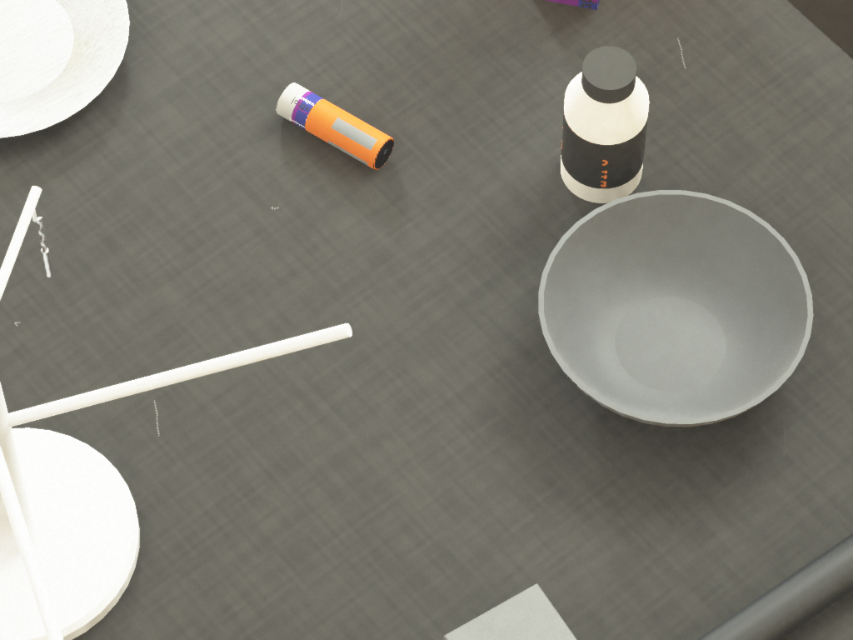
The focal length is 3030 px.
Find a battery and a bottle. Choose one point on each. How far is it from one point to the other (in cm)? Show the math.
Battery: pixel (335, 126), depth ≈ 175.2 cm
Bottle: pixel (604, 127), depth ≈ 168.6 cm
Difference across the image ≈ 15.2 cm
Depth difference = 175.2 − 168.6 = 6.6 cm
Distance = √(difference across the image² + depth difference²) = √(15.2² + 6.6²) = 16.6 cm
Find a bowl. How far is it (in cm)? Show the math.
Pixel: (675, 307)
Opposite edges: (538, 308), (812, 308)
Apparent size = 812 − 538 = 274 px
Actual size ≈ 15.0 cm
Depth = focal length × actual size / apparent size = 3030 × 15.0 / 274 = 165.9 cm
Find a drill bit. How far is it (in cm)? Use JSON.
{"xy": [44, 248], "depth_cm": 153.7}
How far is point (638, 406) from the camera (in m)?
1.665
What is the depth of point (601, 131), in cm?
168.7
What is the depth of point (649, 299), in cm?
170.9
